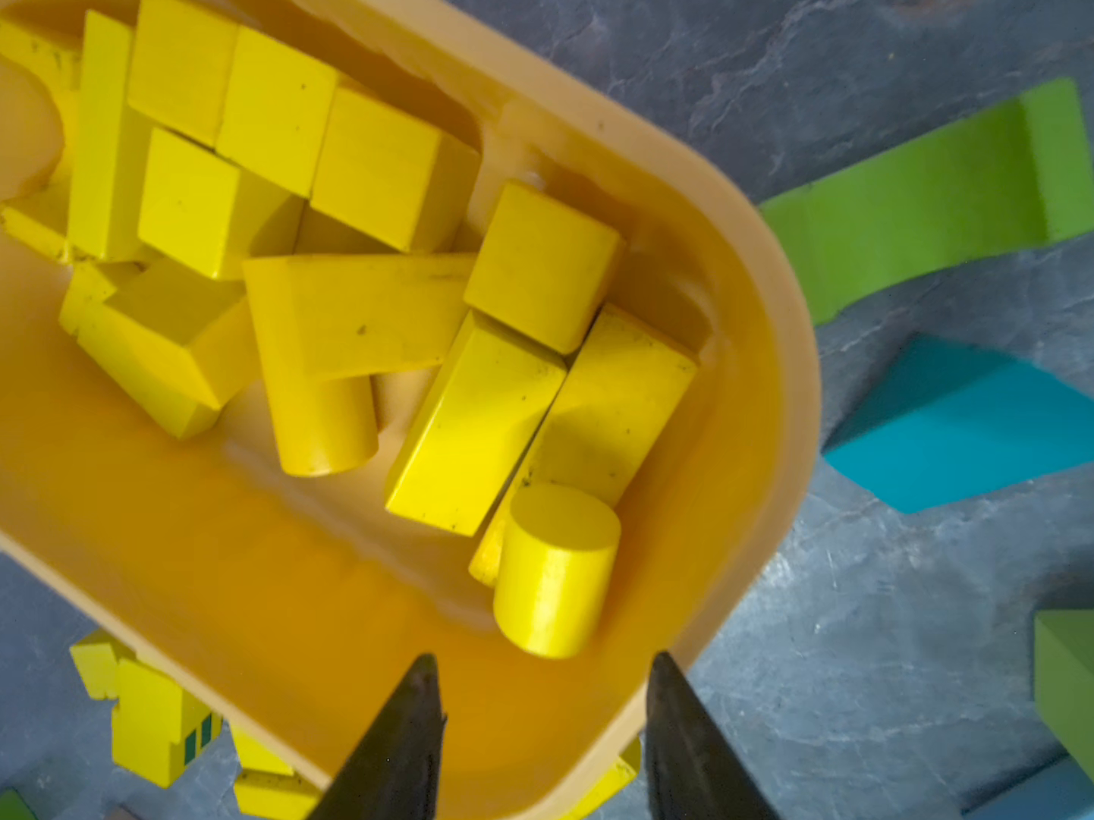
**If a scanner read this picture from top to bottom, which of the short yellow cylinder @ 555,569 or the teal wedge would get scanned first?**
The teal wedge.

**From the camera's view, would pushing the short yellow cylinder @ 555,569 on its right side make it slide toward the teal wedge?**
No.

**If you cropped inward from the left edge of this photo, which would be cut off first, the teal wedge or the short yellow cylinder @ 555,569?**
The short yellow cylinder.

